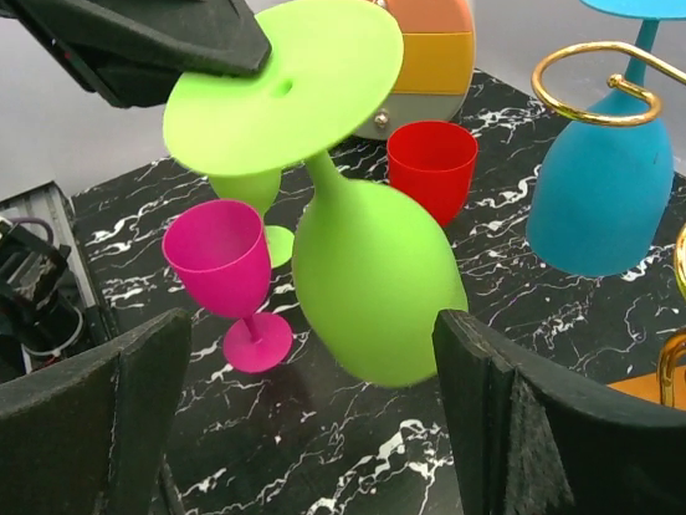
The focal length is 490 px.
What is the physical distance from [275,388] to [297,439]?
5.8 centimetres

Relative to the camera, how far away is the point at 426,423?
0.445 m

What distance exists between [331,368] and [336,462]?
0.307 ft

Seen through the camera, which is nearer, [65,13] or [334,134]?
[334,134]

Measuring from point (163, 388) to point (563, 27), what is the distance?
0.806 metres

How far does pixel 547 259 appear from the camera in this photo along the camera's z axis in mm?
335

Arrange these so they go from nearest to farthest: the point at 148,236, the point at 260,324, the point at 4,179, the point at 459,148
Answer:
the point at 459,148 < the point at 260,324 < the point at 148,236 < the point at 4,179

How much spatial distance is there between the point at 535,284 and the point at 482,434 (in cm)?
47.2

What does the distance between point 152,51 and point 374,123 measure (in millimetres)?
557

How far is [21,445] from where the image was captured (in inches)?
2.54

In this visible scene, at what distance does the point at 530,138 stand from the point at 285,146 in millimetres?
675

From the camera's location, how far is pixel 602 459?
6.0 cm

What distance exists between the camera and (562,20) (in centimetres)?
72.5

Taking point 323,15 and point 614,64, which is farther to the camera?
point 614,64

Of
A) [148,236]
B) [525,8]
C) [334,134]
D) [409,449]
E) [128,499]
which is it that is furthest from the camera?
[525,8]

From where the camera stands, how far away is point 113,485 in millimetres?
93

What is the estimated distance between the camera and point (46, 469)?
7.0 centimetres

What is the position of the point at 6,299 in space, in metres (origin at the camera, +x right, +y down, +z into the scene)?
(-0.304, 0.038, 0.435)

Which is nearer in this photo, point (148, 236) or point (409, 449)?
point (409, 449)

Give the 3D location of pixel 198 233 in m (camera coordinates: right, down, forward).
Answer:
(-0.127, -0.021, 0.429)

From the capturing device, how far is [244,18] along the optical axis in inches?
6.13

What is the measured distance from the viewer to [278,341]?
51.8 centimetres

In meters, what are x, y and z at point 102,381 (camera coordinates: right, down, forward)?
(-0.044, 0.023, 0.088)
